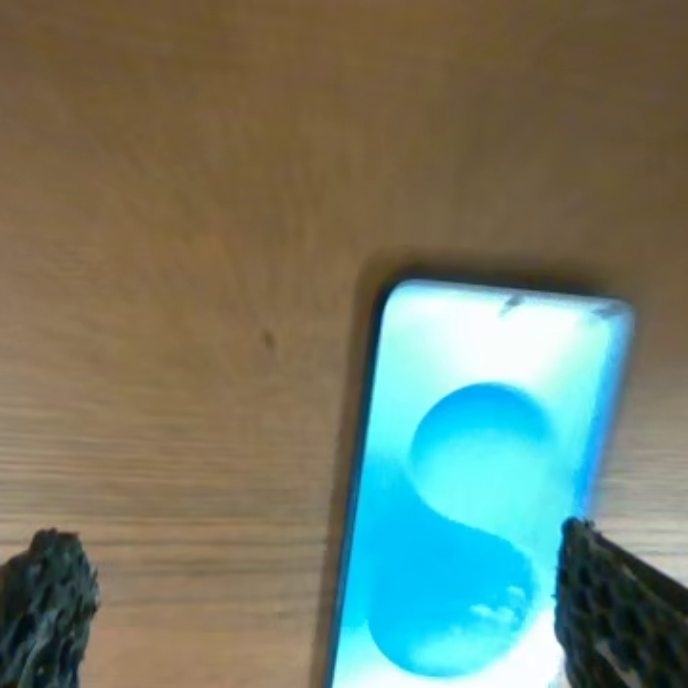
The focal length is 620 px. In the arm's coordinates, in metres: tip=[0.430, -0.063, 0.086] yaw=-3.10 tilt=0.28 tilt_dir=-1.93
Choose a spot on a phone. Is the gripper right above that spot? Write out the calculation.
Phone: at (494, 364)
Where the gripper would land: (290, 396)
Offset right in the picture ~ 0.059 m
Offset up in the picture ~ 0.011 m
Picture right, in the arm's axes = (cos(yaw), sin(yaw)) = (cos(-3.10), sin(-3.10)) = (-0.999, -0.042)
Picture up, in the arm's axes = (-sin(yaw), cos(yaw)) = (0.042, -0.999)
Move = offset right * picture right + offset up * picture up = 0.059 * (-0.999, -0.042) + 0.011 * (0.042, -0.999) = (-0.058, -0.013) m
Goal = tip + move = (0.430, -0.063) + (-0.058, -0.013) = (0.372, -0.076) m
Length of the move = sqrt((-0.058)**2 + (-0.013)**2) = 0.059 m
Lined up (within 0.02 m)? 0.059 >= 0.02, so no
